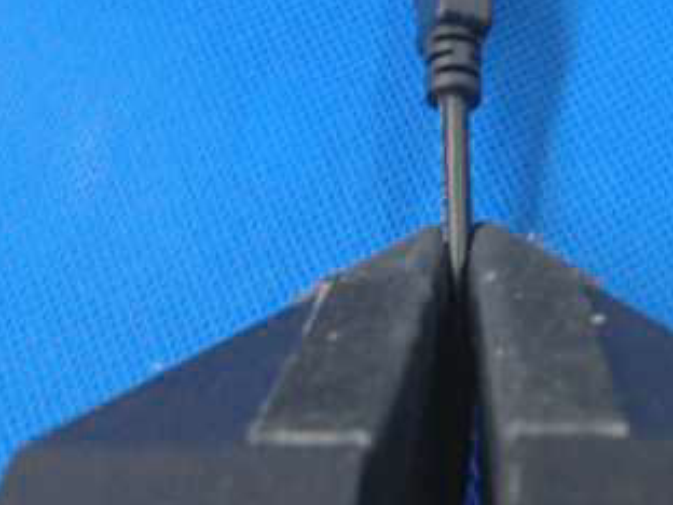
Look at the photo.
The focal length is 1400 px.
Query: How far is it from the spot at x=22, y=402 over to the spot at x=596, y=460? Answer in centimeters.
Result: Roughly 9.5 cm
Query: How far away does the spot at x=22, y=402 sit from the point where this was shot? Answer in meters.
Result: Roughly 0.169 m
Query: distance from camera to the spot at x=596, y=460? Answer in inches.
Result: Roughly 3.5 in
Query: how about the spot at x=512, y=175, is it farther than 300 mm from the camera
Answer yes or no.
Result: No
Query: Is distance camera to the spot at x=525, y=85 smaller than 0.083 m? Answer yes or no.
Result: No
